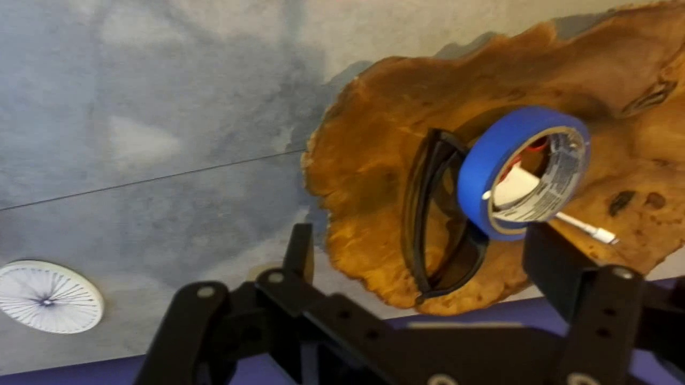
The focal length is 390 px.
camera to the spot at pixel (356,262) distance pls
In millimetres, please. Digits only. 316
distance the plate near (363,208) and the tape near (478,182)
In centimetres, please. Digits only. 8.8
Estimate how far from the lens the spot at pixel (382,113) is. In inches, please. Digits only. 10.5
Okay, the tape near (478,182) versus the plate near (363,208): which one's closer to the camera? tape
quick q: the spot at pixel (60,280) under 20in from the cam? yep
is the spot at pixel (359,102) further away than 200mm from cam yep
